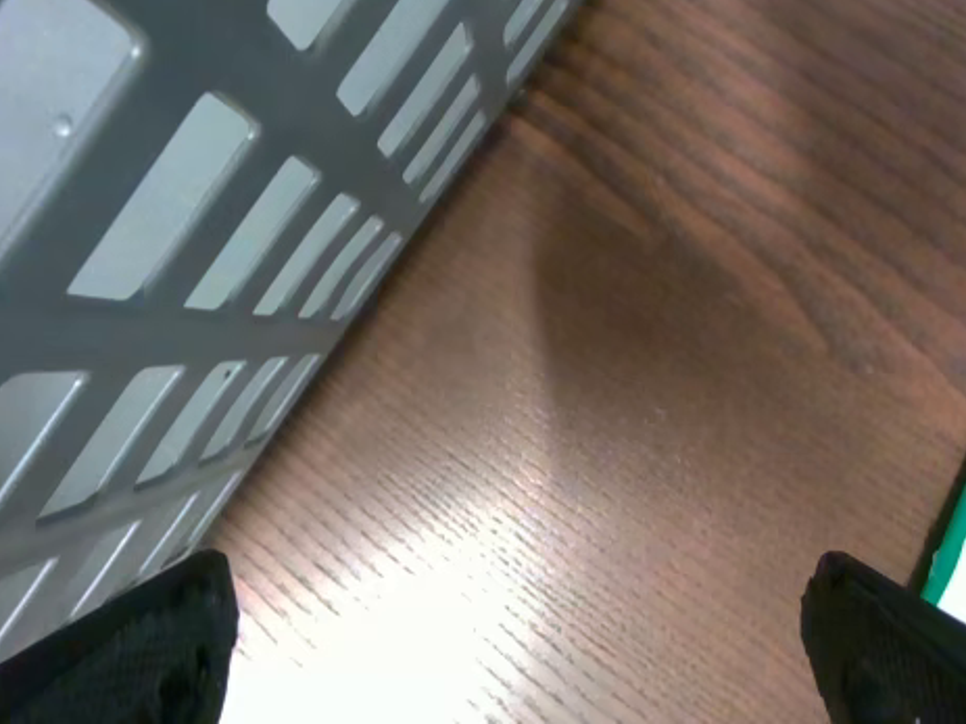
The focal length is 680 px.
Image-frame vertical shift to point the jaws at the grey basket at (124,170):
up
the grey basket at (124,170) left-right relation to gripper:
left
fingertip approach offset of the grey basket at (124,170):
10 millimeters
